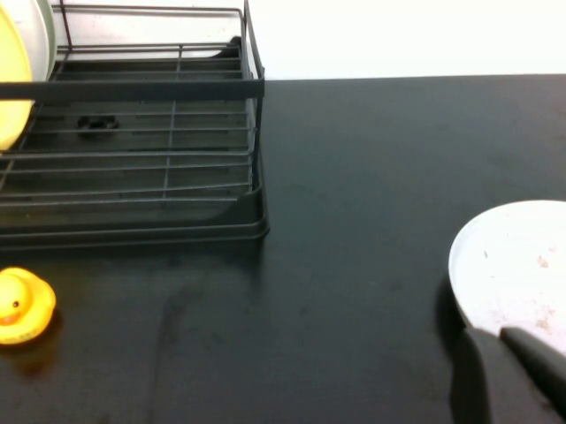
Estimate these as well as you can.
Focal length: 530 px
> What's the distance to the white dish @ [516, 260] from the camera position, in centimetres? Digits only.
43.0
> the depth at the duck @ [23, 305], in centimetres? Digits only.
33.9
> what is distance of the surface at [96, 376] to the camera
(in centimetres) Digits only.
33.9
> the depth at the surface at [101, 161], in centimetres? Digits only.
50.5
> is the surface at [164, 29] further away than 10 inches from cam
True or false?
True
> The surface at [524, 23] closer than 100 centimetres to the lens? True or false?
True
